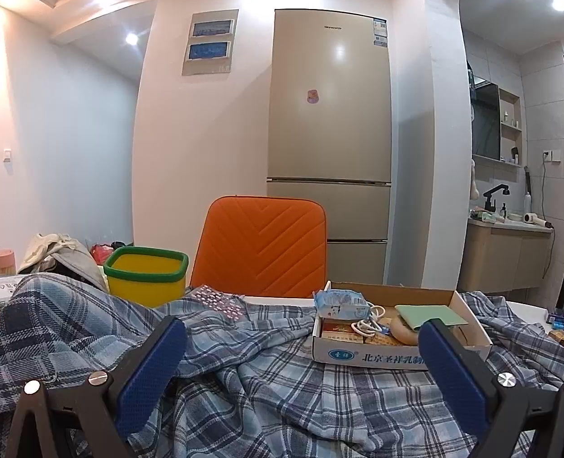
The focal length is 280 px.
The distance from the camera to the spot at (x=212, y=303) is 42cm.
Seen from the camera, the spot at (x=514, y=136) lies at a depth of 147cm.
In this photo, of the spot at (x=279, y=383) and the spot at (x=449, y=284), the one closer to the camera is the spot at (x=279, y=383).
Comparing the spot at (x=173, y=118) with the spot at (x=468, y=136), the object at greater depth is the spot at (x=173, y=118).
The spot at (x=341, y=83) has a depth from the camera of 102cm.
